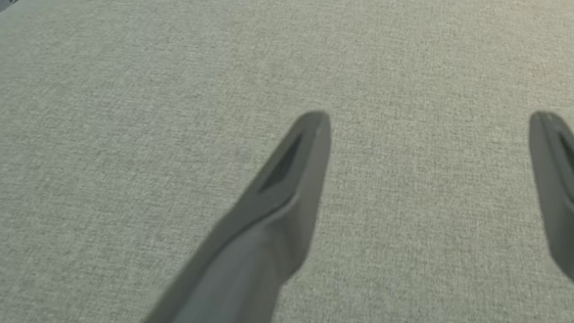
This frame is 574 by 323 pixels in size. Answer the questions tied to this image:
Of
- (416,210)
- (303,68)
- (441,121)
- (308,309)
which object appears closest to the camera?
(308,309)

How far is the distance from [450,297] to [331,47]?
0.180m

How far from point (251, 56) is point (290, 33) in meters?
0.036

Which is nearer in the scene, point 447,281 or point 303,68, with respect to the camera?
point 447,281

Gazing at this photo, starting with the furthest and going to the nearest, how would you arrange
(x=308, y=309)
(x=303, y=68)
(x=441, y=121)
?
(x=303, y=68) → (x=441, y=121) → (x=308, y=309)

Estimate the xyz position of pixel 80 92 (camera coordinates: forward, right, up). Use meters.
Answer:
(0.300, -0.110, 0.039)

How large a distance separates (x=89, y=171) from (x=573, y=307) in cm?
22.7

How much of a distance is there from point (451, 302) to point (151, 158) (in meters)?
0.155

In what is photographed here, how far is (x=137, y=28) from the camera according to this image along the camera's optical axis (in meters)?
0.347

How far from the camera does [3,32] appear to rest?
0.366 meters

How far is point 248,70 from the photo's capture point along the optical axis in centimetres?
30.7

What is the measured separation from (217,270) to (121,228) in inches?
6.84

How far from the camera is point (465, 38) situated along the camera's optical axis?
32.8cm

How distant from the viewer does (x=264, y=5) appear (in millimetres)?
362

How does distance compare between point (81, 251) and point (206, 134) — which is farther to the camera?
point (206, 134)

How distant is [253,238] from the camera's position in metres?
0.079

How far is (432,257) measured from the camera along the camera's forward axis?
8.56 inches

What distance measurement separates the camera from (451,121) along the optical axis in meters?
0.269

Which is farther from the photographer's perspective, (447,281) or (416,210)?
(416,210)

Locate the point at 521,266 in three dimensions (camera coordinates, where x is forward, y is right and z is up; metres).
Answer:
(0.210, 0.103, -0.048)

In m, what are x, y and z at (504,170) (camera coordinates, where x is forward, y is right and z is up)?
(0.244, 0.111, -0.006)

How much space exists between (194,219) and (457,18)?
0.774ft

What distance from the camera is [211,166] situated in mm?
257
